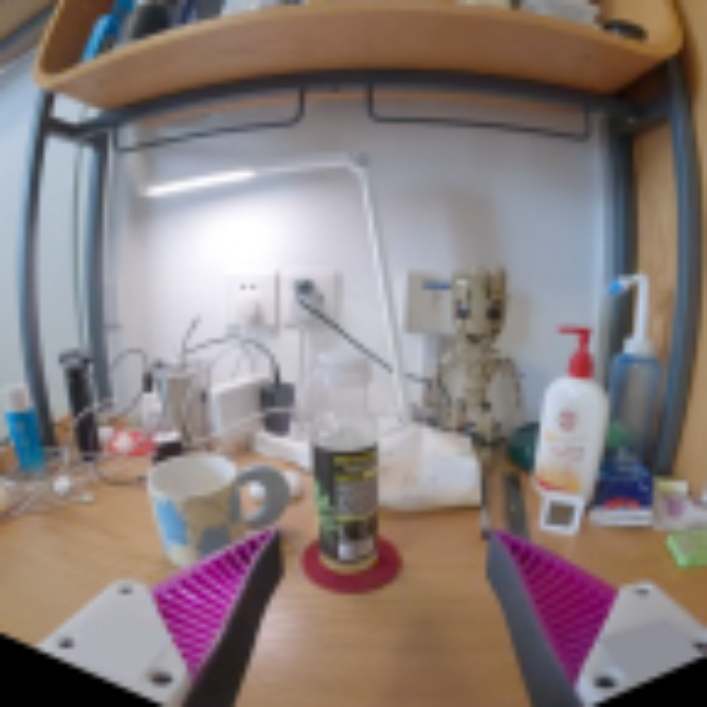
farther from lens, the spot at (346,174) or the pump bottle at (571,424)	The spot at (346,174)
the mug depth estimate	31 centimetres
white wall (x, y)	(346,238)
